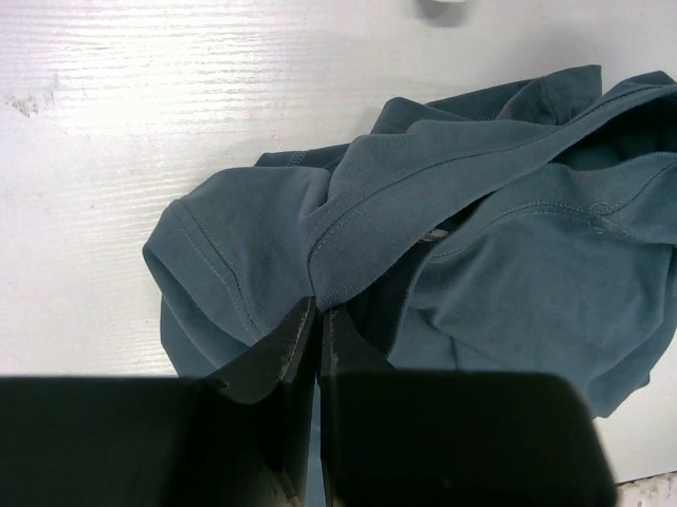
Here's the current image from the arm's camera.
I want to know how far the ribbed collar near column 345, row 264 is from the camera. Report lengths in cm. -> 14.2 cm.
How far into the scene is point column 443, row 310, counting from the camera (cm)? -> 20.3 cm.
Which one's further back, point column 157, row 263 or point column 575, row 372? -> Point column 575, row 372.
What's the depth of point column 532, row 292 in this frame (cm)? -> 20.6 cm.
